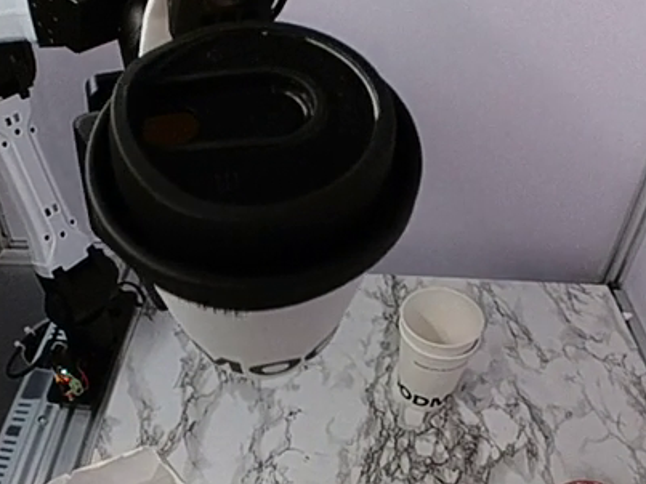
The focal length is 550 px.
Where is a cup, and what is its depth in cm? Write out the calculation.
Location: (440, 319)
Opposite edges: (438, 405), (444, 287)
Size in the image = sqrt((444 - 438)^2 + (405 - 287)^2) = 118 px
Physical size ≈ 13.2 cm
Depth = focal length * physical size / size in the image = 550 * 13.2 / 118 = 61.5 cm
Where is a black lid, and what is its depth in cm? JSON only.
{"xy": [255, 154], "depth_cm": 12.2}
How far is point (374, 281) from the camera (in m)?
0.79
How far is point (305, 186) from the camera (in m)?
0.12
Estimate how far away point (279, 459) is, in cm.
56.9
